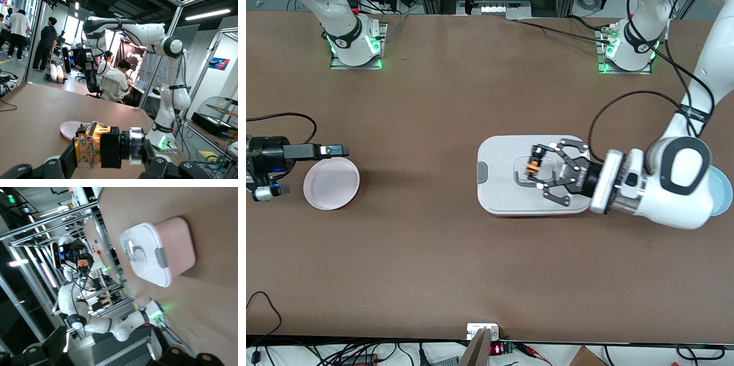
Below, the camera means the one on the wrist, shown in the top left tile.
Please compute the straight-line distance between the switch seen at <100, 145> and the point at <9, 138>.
686 millimetres
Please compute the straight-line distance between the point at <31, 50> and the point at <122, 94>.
1661 millimetres
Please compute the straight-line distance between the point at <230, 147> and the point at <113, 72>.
2003 millimetres
